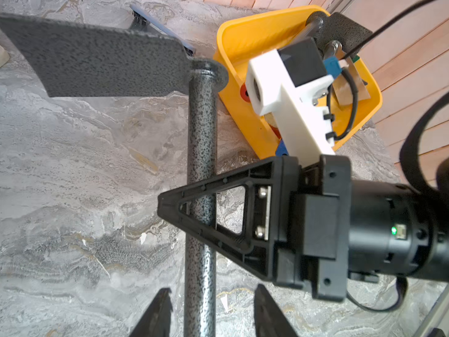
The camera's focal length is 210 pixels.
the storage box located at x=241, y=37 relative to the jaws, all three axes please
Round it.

0.05 metres right, 0.13 metres up and 0.35 metres forward

